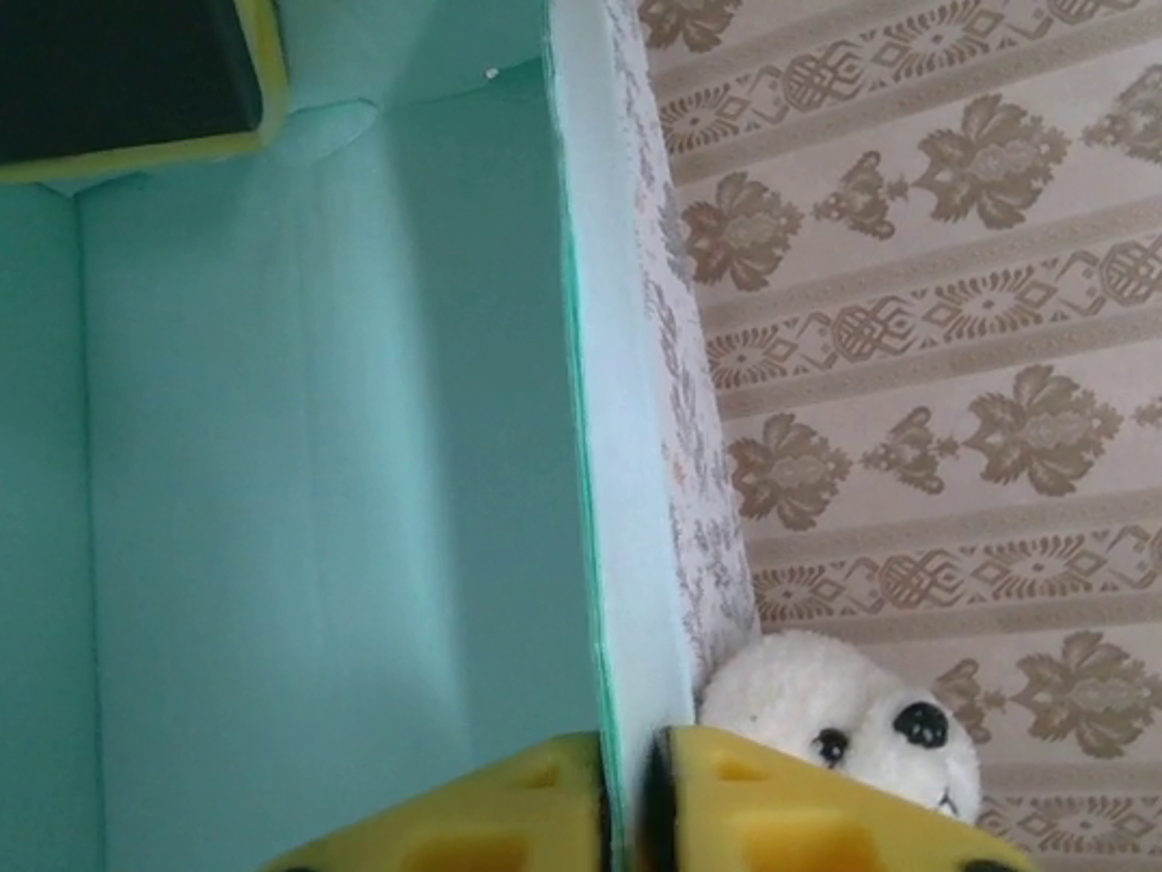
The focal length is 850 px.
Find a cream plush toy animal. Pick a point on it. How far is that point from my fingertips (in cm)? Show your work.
Where the fingertips would meet: pixel (634, 765), depth ~ 9.3 cm
Cream plush toy animal: pixel (802, 693), depth ~ 33.5 cm
Ahead = object depth - fingertip depth = 33.5 - 9.3 = 24.2 cm
Right of the fingertips ~ 7.0 cm
Down from the fingertips ~ 6.4 cm
Distance = sqrt(ahead**2 + right**2 + down**2) = sqrt(24.2**2 + 7.0**2 + 6.4**2) = 26.0 cm
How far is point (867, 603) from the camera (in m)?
0.481
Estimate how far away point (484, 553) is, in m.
0.157
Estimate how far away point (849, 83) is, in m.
0.456
